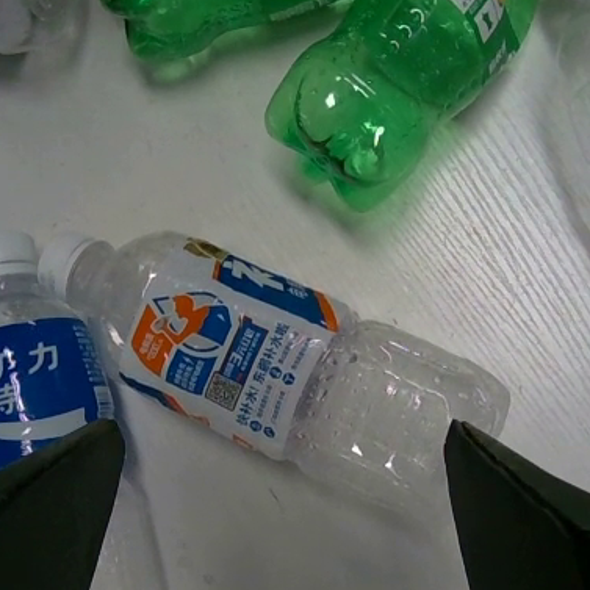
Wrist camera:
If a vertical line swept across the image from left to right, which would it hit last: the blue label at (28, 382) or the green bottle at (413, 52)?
the green bottle
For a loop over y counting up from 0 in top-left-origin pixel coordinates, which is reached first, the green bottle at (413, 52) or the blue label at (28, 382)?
the green bottle
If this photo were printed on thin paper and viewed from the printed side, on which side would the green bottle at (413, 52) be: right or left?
right
